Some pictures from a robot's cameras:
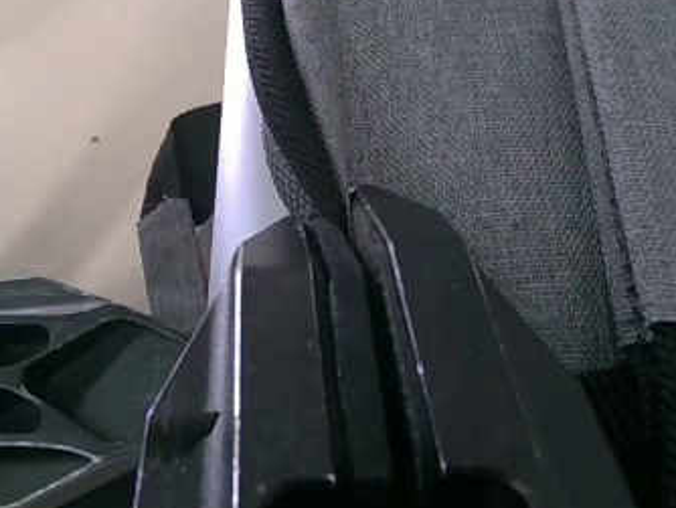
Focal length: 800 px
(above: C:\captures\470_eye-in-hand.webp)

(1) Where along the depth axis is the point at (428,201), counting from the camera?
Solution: The point at (428,201) sits about 103mm away.
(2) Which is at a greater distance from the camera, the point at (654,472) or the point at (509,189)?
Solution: The point at (509,189) is more distant.
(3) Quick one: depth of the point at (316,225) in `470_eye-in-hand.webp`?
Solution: Close to 86mm.
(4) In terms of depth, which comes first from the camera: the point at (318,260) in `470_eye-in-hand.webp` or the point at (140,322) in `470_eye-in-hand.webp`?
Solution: I'd say the point at (318,260) in `470_eye-in-hand.webp`.
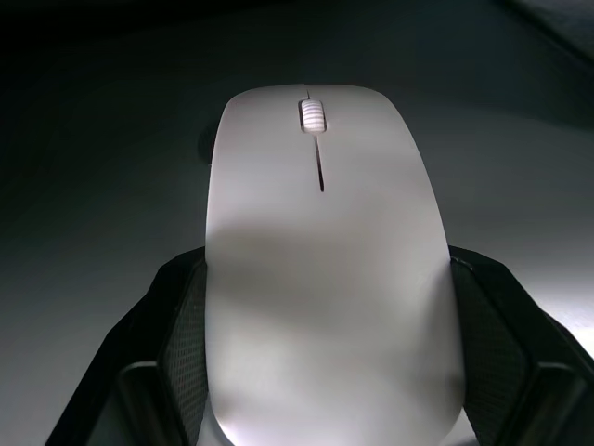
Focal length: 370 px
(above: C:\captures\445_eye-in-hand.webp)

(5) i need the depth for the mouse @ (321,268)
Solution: The mouse @ (321,268) sits about 80mm away.
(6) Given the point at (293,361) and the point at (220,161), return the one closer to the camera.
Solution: That's the point at (293,361).
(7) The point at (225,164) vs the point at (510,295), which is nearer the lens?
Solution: The point at (510,295) is the nearer one.
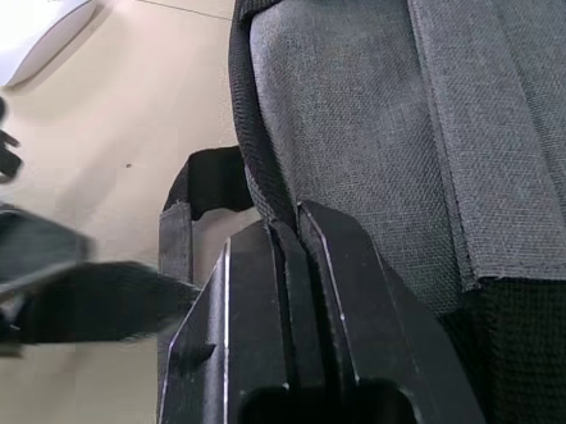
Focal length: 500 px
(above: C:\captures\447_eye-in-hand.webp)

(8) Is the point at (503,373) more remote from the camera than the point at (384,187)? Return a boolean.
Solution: false
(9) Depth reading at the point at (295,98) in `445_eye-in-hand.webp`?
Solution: About 112mm.
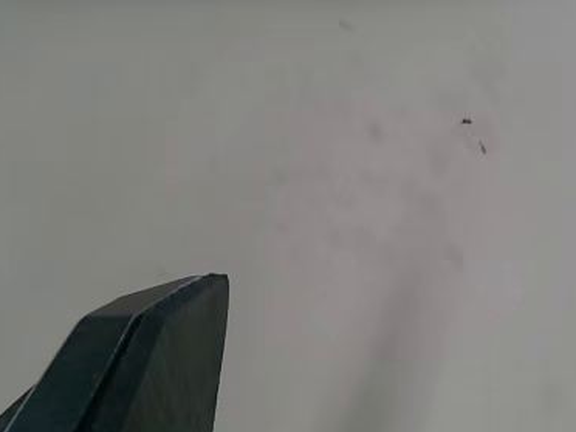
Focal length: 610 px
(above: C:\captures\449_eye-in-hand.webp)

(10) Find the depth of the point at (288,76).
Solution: Around 199mm.
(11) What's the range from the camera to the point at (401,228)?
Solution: About 190mm from the camera.
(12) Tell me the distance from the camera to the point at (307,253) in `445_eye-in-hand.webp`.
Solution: Around 81mm.
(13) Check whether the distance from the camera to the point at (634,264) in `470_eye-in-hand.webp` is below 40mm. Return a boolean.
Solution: false
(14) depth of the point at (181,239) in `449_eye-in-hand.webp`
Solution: I'd estimate 160mm.
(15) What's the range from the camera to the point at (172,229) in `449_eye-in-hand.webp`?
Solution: Maybe 160mm.
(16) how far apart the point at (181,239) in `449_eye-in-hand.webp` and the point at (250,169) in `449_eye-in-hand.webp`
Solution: About 31mm, straight-line.
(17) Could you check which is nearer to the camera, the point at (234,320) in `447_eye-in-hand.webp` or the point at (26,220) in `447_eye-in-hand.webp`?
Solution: The point at (234,320) in `447_eye-in-hand.webp`, I think.
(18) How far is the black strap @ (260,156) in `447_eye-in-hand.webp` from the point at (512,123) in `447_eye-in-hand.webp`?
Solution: I'd say 51mm.
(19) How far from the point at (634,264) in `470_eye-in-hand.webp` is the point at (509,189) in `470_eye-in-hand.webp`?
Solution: I'd say 20mm.
